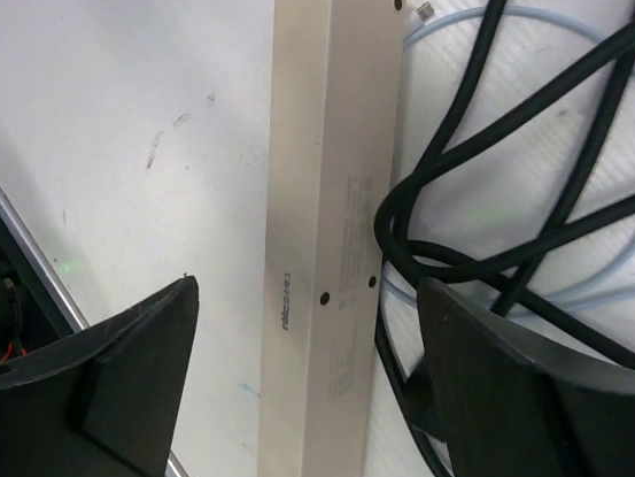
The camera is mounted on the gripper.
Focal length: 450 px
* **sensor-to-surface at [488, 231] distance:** 7.7 inches.
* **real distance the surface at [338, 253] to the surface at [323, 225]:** 0.6 inches.
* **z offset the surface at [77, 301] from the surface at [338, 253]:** 4.9 inches.
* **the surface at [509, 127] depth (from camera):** 6.2 inches.
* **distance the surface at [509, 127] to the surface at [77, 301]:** 11.1 inches.
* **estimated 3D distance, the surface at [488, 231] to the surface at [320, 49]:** 4.1 inches.
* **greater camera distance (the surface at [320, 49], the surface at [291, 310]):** The surface at [291, 310].
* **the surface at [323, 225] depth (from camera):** 6.6 inches.
